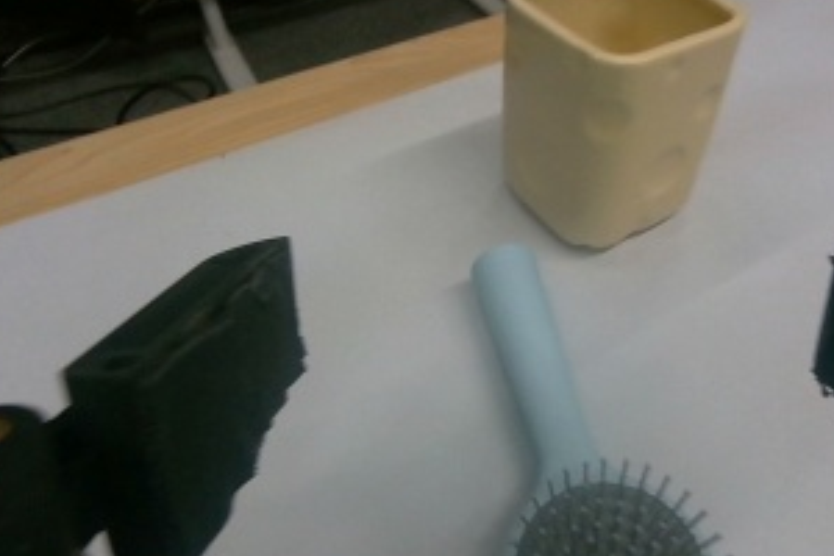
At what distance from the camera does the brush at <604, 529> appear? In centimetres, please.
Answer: 19.2 centimetres
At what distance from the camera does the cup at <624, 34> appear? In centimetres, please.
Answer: 30.8 centimetres
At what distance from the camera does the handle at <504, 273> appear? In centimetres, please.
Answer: 26.8 centimetres
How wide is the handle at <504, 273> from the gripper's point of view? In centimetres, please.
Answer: 2.5 centimetres
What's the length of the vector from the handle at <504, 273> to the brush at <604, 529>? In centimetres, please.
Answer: 11.4 centimetres
